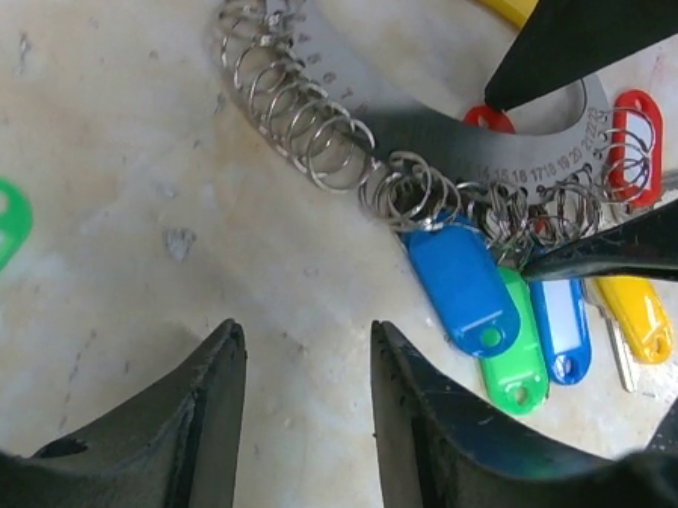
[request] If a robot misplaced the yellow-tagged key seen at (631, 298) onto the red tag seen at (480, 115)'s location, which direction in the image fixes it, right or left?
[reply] Right.
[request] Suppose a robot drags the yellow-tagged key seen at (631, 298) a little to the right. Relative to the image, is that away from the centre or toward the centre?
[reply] Away from the centre.
